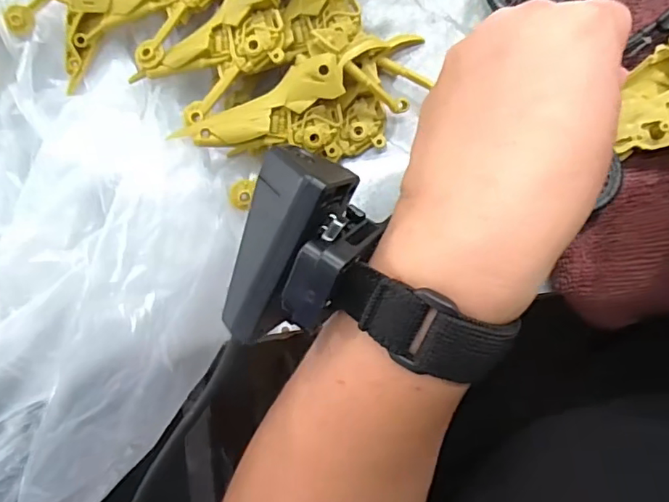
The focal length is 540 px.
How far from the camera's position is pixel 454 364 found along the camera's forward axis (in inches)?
6.92

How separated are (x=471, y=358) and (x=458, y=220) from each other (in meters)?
0.04

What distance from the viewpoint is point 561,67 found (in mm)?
164

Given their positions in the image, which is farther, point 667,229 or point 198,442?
point 198,442

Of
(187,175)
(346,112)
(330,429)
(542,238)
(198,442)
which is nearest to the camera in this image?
(542,238)

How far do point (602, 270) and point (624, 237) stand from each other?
0.02 metres

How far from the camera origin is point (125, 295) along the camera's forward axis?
0.686ft

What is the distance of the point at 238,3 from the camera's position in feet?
0.76

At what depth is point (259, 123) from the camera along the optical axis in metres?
0.23

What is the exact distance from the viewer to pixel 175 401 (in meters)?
0.26

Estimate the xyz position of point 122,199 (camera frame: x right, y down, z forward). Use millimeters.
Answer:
(-84, -21, 208)

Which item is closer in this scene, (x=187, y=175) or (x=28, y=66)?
(x=187, y=175)

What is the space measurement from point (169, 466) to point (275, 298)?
9.7 centimetres

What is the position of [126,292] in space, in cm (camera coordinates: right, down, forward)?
(-8.2, 1.6, 20.9)

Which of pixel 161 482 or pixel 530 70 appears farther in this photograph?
pixel 161 482

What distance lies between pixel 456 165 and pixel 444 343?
0.06 meters

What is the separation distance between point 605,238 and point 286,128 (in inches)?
5.75

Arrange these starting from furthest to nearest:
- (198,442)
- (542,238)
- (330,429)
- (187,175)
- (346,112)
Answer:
(198,442) → (346,112) → (187,175) → (330,429) → (542,238)

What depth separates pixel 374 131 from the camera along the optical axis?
249 mm

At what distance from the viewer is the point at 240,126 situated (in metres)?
0.23

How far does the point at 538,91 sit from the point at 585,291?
10.3 cm

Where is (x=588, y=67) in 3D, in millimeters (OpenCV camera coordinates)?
(80, -58, 167)

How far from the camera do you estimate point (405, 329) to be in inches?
6.94
